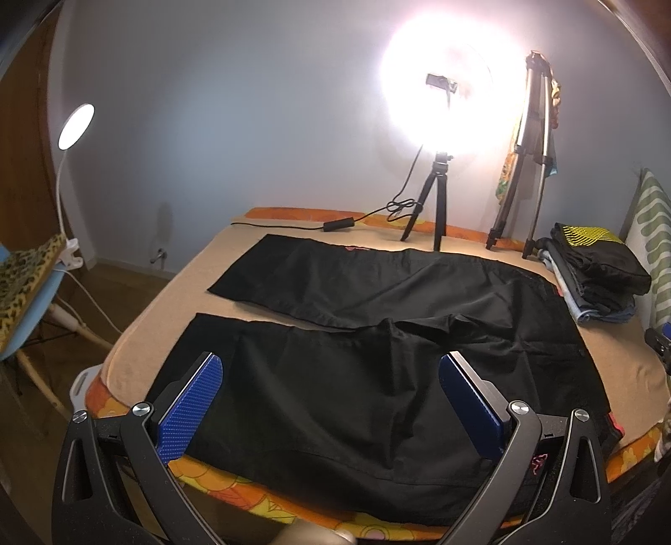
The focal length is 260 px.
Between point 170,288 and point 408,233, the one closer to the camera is point 170,288.
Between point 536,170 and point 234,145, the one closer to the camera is point 536,170.
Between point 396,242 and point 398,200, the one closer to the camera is point 396,242.
